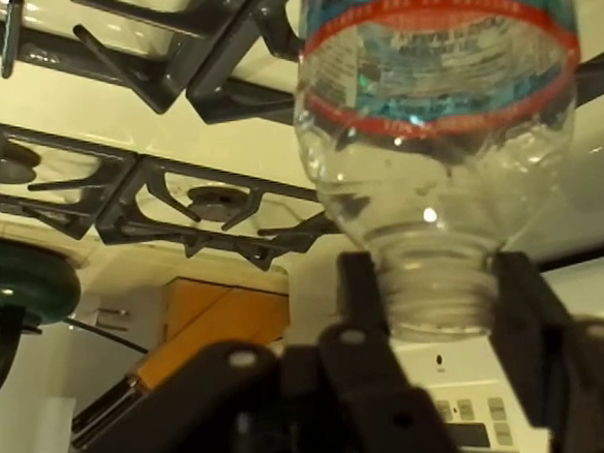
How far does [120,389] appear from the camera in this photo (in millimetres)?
989

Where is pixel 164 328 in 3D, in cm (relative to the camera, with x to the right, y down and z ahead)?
(-19.1, 14.2, 106.1)

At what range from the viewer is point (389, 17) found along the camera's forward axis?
155mm

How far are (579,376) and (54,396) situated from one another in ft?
4.595

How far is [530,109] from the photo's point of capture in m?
0.153

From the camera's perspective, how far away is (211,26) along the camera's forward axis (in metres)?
0.406

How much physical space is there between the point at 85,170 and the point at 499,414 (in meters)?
0.412

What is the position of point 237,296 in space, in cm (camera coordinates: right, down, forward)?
(-9.0, 9.7, 106.3)

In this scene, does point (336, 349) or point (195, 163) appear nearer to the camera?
point (336, 349)

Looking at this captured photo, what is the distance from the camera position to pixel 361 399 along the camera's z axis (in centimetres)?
10.2

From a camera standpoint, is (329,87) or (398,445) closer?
(398,445)

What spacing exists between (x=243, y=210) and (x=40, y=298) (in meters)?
0.357

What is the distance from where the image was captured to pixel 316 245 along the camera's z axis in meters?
0.851

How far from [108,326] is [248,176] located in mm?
603

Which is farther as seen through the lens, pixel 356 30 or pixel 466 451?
pixel 466 451

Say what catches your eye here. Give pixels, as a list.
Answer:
- clear plastic water bottle (438, 80)

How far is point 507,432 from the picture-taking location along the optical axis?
53.7 centimetres

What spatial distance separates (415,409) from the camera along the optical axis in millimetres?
100
